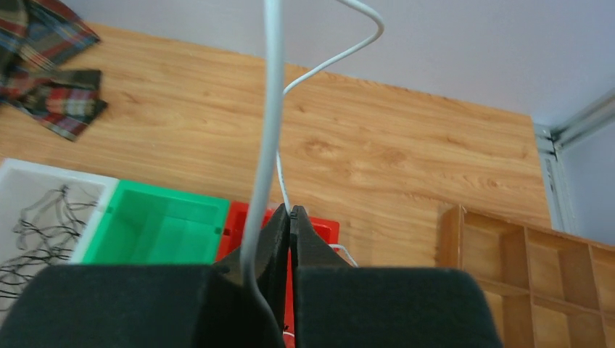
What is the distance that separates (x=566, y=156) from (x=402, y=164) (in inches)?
12.85

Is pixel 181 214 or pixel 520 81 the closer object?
pixel 181 214

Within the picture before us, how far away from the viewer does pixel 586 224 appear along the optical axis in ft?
1.610

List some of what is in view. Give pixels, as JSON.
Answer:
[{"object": "white cable", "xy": [270, 109]}]

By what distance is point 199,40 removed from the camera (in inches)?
20.47

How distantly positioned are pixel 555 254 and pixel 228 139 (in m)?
0.488

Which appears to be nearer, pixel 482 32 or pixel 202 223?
pixel 202 223

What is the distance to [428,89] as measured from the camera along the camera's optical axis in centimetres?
53.0

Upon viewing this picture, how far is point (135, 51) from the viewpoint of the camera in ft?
1.655

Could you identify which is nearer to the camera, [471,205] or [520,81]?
[471,205]

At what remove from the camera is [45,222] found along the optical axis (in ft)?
1.181

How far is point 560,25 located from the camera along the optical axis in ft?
1.302

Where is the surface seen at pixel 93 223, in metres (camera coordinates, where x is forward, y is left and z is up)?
(0.307, 0.210, -0.051)

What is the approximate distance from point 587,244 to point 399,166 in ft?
0.825

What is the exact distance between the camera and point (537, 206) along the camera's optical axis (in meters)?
0.466

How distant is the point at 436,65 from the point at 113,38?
0.525m

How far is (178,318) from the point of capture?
0.101ft

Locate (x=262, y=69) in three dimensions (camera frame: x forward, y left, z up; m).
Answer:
(0.519, 0.070, 0.172)
